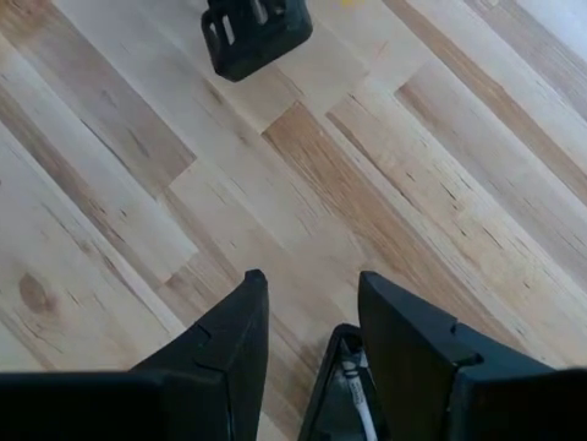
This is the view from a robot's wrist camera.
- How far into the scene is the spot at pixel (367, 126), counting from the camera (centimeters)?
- 28.9 centimetres
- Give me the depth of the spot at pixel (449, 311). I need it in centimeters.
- 28.3 centimetres
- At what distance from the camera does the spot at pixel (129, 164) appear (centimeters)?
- 28.5 centimetres
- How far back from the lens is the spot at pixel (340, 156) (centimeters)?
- 28.8 centimetres
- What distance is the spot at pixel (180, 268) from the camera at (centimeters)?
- 28.1 centimetres
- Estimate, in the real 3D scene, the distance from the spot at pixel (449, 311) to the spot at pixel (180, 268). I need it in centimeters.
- 19.4 centimetres
